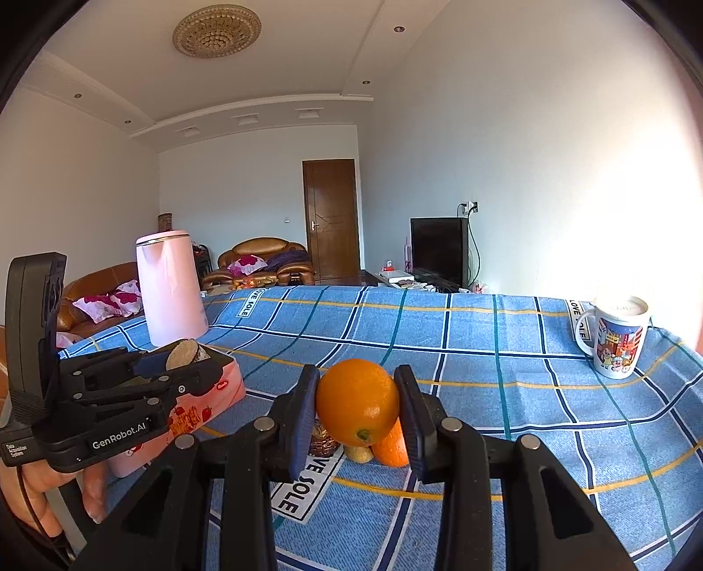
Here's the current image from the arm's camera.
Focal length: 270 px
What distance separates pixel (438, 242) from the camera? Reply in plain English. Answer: From the viewpoint of this photo, pixel (438, 242) is 1.78m away.
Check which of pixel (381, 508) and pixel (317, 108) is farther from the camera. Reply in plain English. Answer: In terms of distance to the camera, between pixel (381, 508) and pixel (317, 108) the larger belongs to pixel (317, 108).
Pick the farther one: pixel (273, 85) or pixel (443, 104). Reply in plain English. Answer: Seen from the camera, of pixel (273, 85) and pixel (443, 104) the further one is pixel (273, 85).
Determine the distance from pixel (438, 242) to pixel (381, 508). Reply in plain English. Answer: Measured point to point, pixel (438, 242) and pixel (381, 508) are 1.82m apart.
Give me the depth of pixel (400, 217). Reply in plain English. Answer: The range from the camera to pixel (400, 217) is 2.85m.
